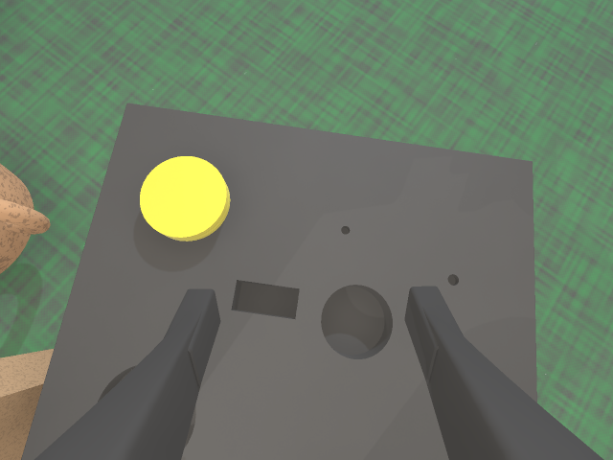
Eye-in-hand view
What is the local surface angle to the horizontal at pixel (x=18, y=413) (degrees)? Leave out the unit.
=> 90
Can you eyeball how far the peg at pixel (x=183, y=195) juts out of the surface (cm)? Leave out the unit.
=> 1
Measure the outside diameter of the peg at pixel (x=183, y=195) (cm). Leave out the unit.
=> 4
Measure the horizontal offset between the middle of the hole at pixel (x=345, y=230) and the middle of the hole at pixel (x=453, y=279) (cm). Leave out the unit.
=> 6
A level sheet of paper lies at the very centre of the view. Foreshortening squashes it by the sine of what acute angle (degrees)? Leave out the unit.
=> 77
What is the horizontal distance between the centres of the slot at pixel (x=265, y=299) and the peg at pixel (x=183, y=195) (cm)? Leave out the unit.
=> 6
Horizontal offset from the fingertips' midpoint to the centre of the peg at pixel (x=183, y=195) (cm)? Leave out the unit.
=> 8
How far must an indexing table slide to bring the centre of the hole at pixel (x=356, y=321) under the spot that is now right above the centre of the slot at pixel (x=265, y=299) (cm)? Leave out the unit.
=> 4
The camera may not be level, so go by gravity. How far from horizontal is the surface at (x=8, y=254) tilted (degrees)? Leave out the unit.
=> 79
